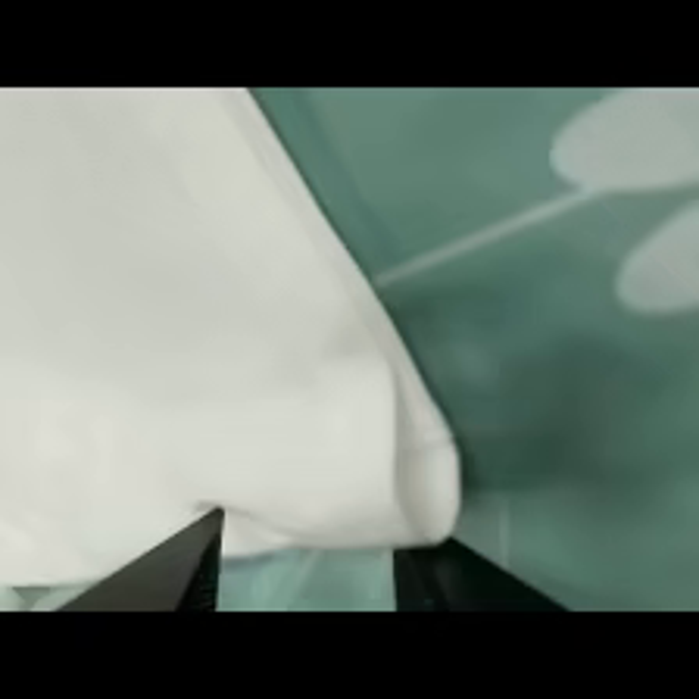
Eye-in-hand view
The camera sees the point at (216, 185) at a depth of 6 in.
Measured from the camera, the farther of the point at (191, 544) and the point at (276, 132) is the point at (191, 544).
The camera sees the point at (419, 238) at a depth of 6 in.
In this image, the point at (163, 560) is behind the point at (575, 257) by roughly 1 in.
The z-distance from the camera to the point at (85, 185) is 7 in.
